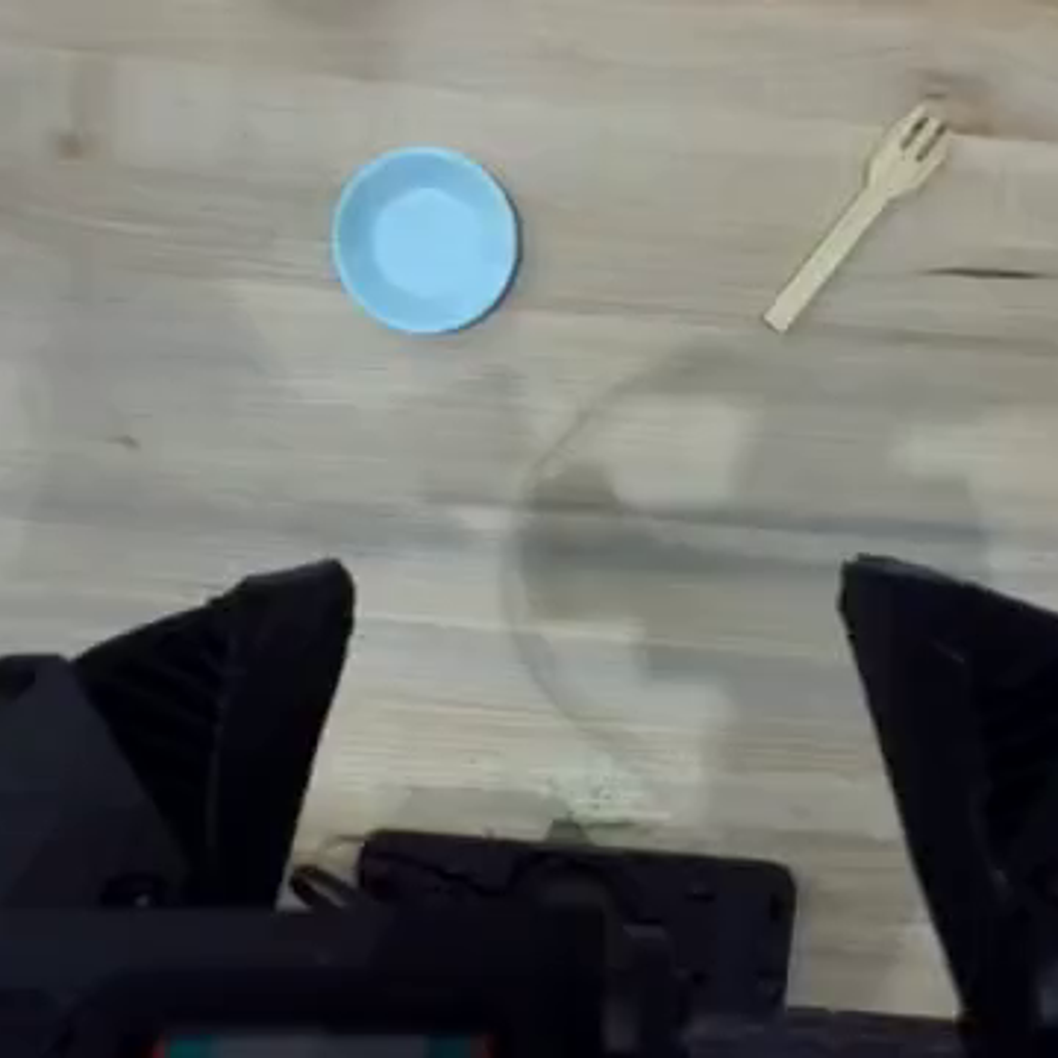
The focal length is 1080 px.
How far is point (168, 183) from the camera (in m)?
0.467
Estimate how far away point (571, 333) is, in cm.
47.4
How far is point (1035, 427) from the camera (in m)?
0.478
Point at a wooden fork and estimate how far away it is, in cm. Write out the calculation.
Pixel: (912, 151)
Opposite edges: (777, 296), (943, 118)
Apparent size = sqrt((943 - 777)^2 + (296 - 118)^2) = 243 px
Actual size: about 10.3 cm
Depth = focal length * actual size / apparent size = 1080 * 10.3 / 243 = 45.8 cm
